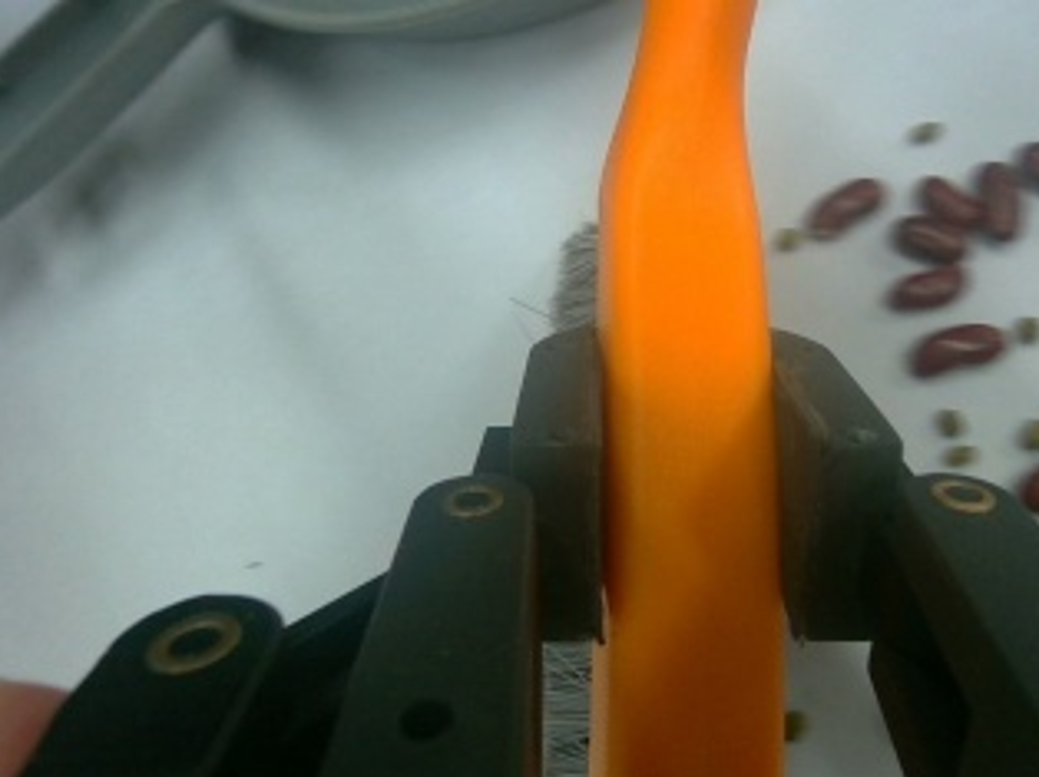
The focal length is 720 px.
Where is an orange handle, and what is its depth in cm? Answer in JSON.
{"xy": [686, 672], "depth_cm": 8.2}
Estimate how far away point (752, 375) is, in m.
0.086
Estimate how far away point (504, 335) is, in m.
0.168
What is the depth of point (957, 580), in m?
0.060
